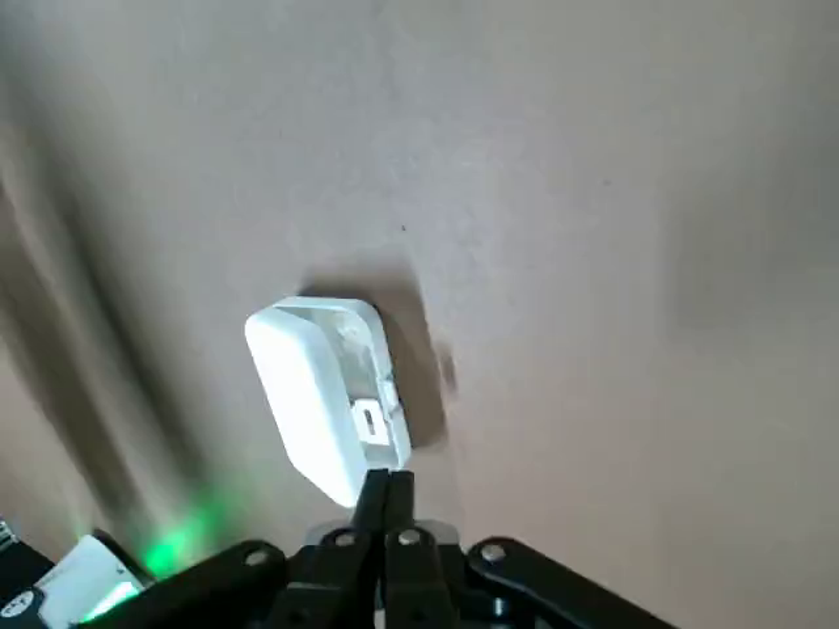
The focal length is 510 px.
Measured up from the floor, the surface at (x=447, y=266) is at 0 mm.
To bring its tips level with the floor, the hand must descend 107 mm.
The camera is 197 mm above the floor.
